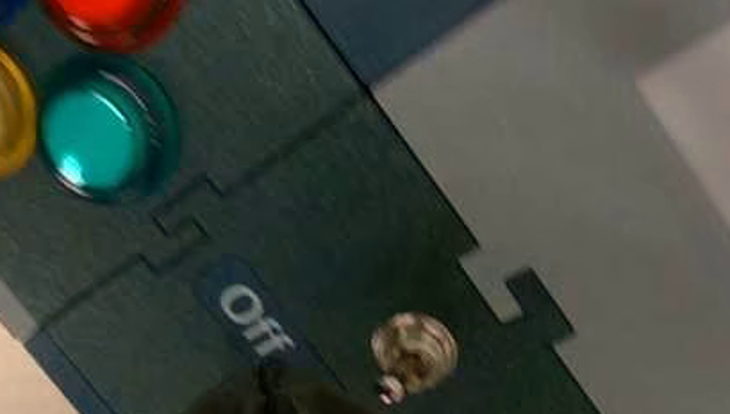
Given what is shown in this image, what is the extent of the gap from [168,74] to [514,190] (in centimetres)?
7.5

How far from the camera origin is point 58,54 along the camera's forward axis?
160 mm

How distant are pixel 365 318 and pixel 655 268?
59 mm

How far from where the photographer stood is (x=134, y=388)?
7.40 inches

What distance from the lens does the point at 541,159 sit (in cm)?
15.8

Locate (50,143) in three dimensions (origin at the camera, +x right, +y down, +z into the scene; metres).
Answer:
(-0.068, -0.014, 0.157)

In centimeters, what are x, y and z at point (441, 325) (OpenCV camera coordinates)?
(1.6, 2.6, 17.1)

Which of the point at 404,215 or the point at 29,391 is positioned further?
the point at 29,391

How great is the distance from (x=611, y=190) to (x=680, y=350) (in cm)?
3.7

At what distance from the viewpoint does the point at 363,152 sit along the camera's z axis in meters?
0.161

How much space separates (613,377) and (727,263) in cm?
3.2

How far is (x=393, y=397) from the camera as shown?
177 millimetres

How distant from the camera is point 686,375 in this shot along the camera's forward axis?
16.8cm

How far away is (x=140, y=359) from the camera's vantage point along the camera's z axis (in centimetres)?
18.5

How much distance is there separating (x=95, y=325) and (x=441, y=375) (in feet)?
0.280

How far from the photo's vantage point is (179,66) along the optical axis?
159mm

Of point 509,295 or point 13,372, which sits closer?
point 509,295

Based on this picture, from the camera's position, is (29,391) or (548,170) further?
(29,391)

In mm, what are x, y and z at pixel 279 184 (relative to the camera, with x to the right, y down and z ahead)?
(-19, -5, 165)

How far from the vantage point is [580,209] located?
0.160 metres

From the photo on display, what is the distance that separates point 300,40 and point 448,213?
0.153 feet
